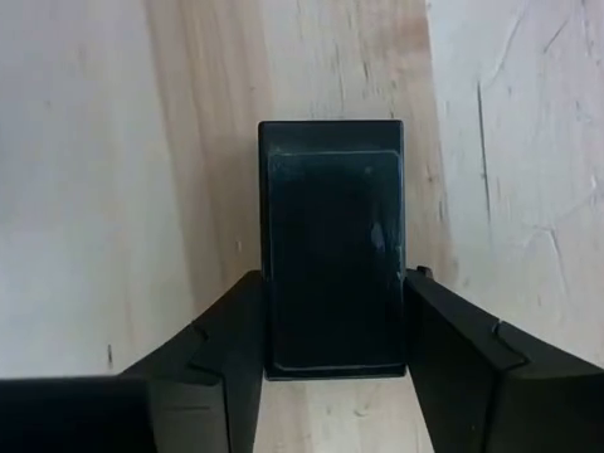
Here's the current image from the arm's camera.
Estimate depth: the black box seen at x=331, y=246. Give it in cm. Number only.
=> 9.4
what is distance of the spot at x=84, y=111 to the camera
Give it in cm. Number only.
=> 11.3
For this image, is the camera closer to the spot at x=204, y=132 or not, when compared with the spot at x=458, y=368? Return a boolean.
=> False
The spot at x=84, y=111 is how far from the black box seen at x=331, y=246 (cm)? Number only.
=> 7.9
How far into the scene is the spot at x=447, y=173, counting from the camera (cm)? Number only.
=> 10.9
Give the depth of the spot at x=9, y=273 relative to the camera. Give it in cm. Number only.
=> 11.6
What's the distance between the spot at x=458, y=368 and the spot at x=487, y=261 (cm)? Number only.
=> 4.7
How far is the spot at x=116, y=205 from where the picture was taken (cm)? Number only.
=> 11.4
